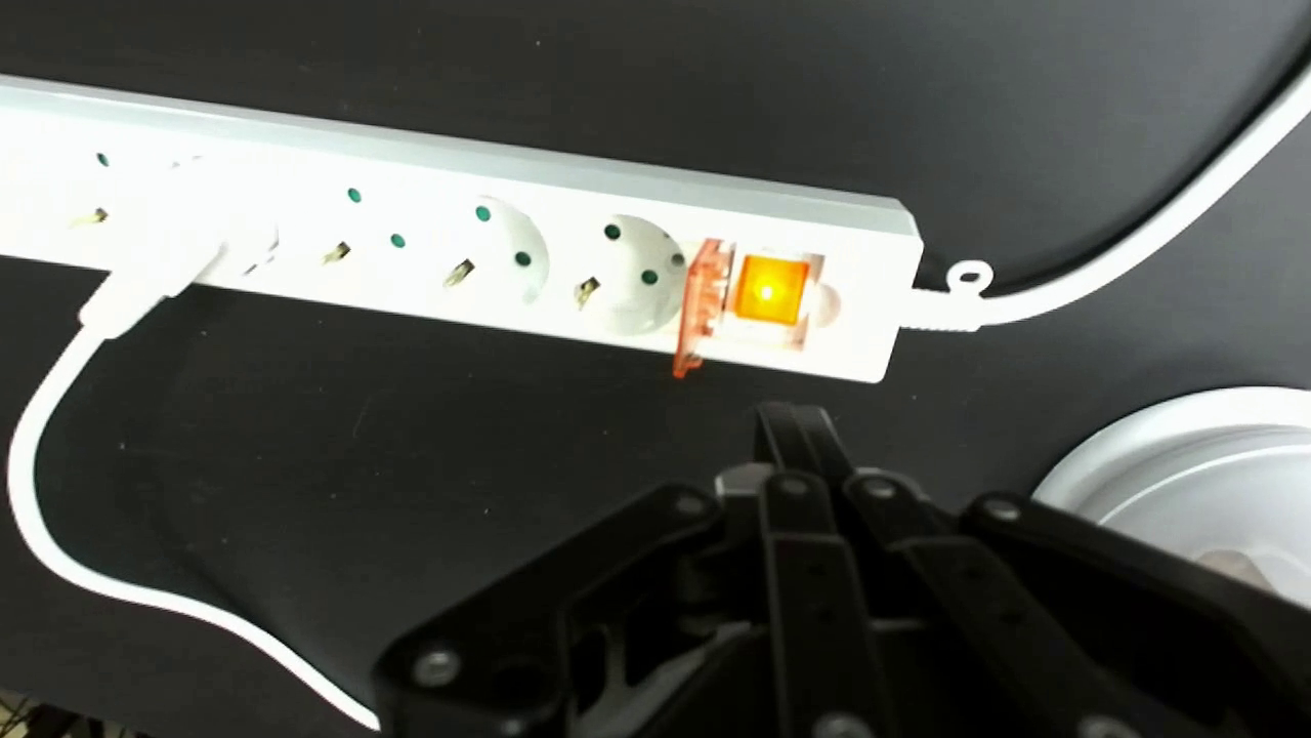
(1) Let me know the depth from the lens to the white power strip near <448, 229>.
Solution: It's 9.3 inches away.
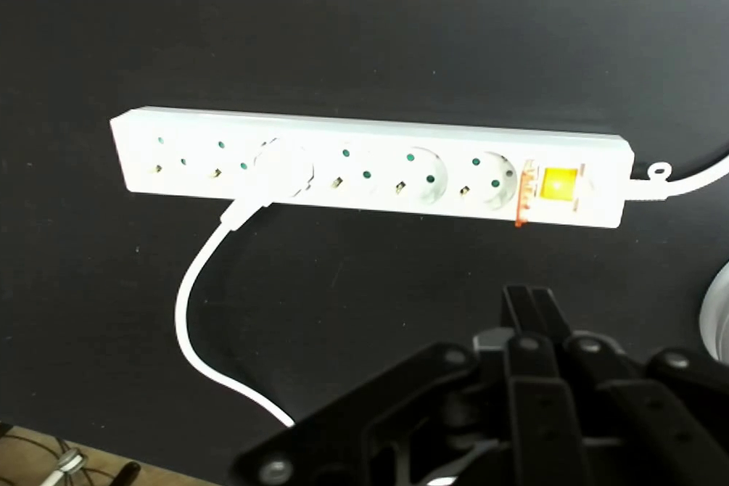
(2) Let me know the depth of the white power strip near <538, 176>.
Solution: It's 12.6 inches away.
